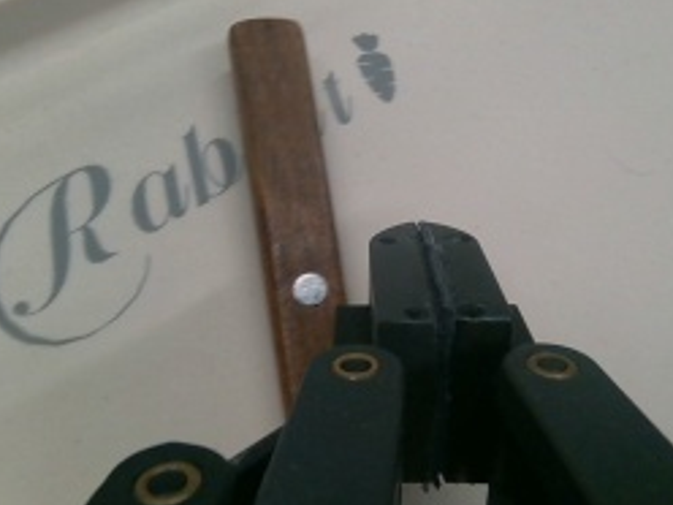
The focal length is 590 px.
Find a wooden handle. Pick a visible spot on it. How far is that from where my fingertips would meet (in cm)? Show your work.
Where the fingertips would meet: at (408, 305), depth ≈ 11.4 cm
Wooden handle: at (267, 50), depth ≈ 12.7 cm
Ahead = object depth - fingertip depth = 12.7 - 11.4 = 1.3 cm
Right of the fingertips ≈ -2.9 cm
Down from the fingertips ≈ -5.4 cm
Distance = sqrt(ahead^2 + right^2 + down^2) = sqrt(1.3^2 + (-2.9)^2 + (-5.4)^2) = 6.3 cm
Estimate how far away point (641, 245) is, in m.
0.137
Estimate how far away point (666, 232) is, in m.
0.140
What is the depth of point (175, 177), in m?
0.122
